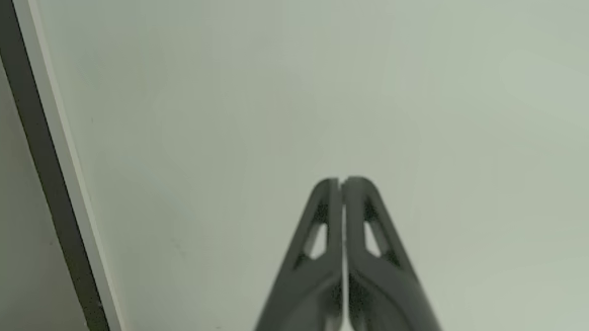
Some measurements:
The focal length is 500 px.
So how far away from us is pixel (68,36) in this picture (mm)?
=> 691 mm
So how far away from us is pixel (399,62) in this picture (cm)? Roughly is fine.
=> 66 cm
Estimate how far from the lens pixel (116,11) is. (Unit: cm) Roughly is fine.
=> 66 cm
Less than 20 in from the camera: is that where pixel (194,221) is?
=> no
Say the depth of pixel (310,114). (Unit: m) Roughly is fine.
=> 0.71 m
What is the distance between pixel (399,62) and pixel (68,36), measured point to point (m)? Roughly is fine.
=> 0.45 m
